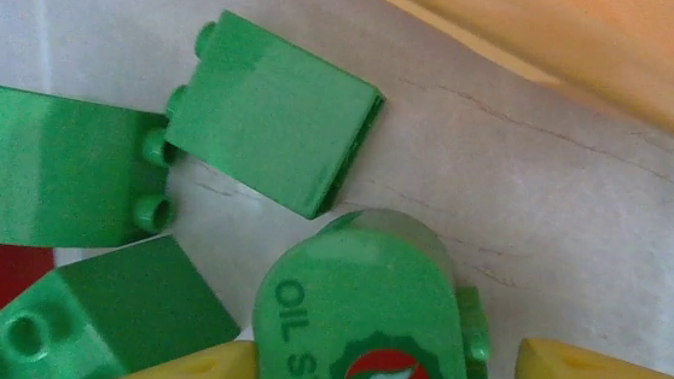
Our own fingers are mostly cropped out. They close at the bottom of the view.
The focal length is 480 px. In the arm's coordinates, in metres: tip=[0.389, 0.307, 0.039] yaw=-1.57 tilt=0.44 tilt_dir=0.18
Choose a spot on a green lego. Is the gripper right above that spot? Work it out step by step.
Green lego: pixel (267, 112)
Going straight down, the gripper lands at: (388, 365)
Error right in the picture ≈ -0.025 m
Error up in the picture ≈ 0.051 m
Picture right, in the arm's axes = (cos(yaw), sin(yaw)) = (cos(-1.57), sin(-1.57)) = (0.001, -1.000)
Picture up, in the arm's axes = (-sin(yaw), cos(yaw)) = (1.000, 0.001)
Move = error right · picture right + error up · picture up = -0.025 · (0.001, -1.000) + 0.051 · (1.000, 0.001) = (0.051, 0.025) m
Goal = tip + move = (0.389, 0.307) + (0.051, 0.025) = (0.440, 0.332) m
Length of the move = √(0.051² + 0.025²) = 0.057 m
Lined up (within 0.02 m)? 0.057 ≥ 0.02, so no
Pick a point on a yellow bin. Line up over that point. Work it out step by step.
Yellow bin: pixel (629, 0)
Going straight down, the gripper lands at: (388, 365)
Error right in the picture ≈ 0.053 m
Error up in the picture ≈ 0.075 m
Picture right, in the arm's axes = (cos(yaw), sin(yaw)) = (cos(-1.57), sin(-1.57)) = (0.001, -1.000)
Picture up, in the arm's axes = (-sin(yaw), cos(yaw)) = (1.000, 0.001)
Move = error right · picture right + error up · picture up = 0.053 · (0.001, -1.000) + 0.075 · (1.000, 0.001) = (0.075, -0.053) m
Goal = tip + move = (0.389, 0.307) + (0.075, -0.053) = (0.464, 0.254) m
Length of the move = √(0.075² + (-0.053)²) = 0.092 m
Already lined up (within 0.02 m)? 0.092 ≥ 0.02, so no
